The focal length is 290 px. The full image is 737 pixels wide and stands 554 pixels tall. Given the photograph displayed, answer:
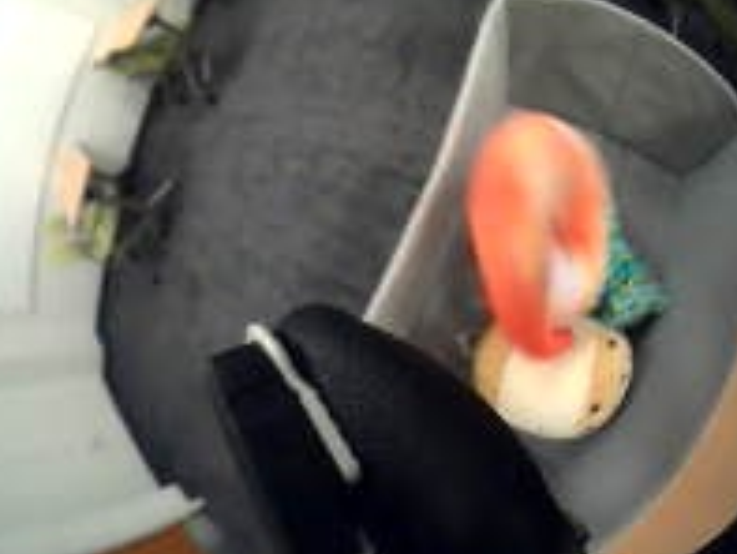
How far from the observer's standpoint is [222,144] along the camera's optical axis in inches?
56.73

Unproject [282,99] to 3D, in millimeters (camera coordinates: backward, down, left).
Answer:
(-1326, -954, 407)

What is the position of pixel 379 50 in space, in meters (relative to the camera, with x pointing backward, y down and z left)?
(-1.176, -1.068, -0.132)

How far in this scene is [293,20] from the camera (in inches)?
51.70

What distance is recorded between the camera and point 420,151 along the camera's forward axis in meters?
1.13

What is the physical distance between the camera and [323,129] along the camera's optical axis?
1.25m

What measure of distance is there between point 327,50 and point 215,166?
36.69 inches

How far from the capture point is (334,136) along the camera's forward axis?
4.070 feet

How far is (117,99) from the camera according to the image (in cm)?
145.4

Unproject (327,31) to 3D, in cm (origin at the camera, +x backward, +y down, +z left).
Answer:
(-125.2, -132.9, 12.3)

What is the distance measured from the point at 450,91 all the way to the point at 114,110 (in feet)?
8.12

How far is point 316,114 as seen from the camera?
1.27m

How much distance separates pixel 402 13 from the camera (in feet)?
3.74

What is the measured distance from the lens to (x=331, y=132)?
1246mm
